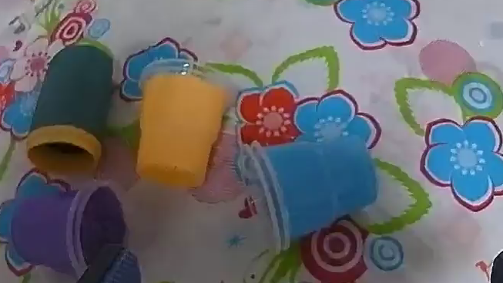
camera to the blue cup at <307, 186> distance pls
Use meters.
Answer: About 0.300 m
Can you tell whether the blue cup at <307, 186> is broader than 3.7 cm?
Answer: Yes
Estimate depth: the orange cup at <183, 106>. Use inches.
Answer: About 13.3 in
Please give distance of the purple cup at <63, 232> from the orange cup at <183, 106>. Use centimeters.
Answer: About 12.6 cm
